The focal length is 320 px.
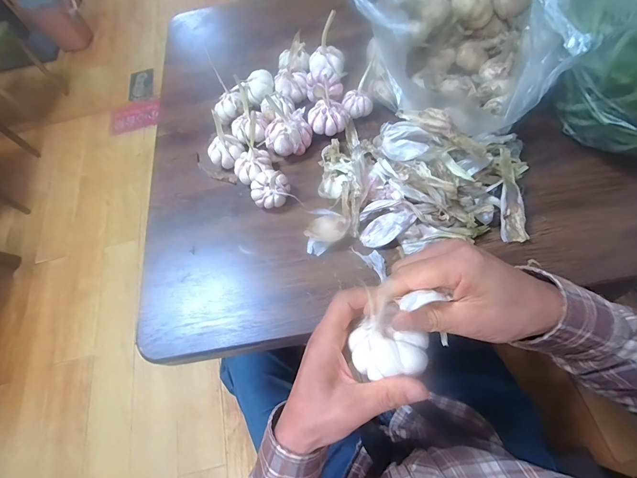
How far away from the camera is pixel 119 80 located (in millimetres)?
2036

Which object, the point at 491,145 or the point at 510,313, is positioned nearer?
the point at 510,313

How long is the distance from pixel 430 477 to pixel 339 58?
1.792ft

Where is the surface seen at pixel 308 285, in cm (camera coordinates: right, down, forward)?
(-1.2, 5.6, 37.8)

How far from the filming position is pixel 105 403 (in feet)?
3.40

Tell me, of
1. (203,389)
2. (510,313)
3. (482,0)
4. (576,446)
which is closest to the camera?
(510,313)

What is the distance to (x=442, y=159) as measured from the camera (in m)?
0.37

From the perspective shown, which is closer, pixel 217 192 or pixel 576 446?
pixel 217 192

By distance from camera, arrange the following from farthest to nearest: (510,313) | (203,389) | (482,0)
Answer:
(203,389)
(482,0)
(510,313)

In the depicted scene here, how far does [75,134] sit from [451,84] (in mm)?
1915

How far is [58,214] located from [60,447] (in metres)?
0.96

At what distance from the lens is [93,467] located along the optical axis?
3.133 ft

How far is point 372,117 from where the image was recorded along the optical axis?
0.47 meters

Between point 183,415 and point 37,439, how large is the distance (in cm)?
47.3

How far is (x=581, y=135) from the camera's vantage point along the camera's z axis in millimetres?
397

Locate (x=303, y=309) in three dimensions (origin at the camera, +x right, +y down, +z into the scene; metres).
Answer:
(-0.017, 0.082, 0.366)

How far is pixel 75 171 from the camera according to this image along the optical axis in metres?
1.54

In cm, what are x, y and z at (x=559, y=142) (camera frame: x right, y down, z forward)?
(32.8, -13.1, 43.1)

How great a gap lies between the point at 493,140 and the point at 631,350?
0.27 metres

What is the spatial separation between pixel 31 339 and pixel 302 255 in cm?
133.8

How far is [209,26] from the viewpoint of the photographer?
62.5cm

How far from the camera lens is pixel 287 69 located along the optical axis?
0.48 metres
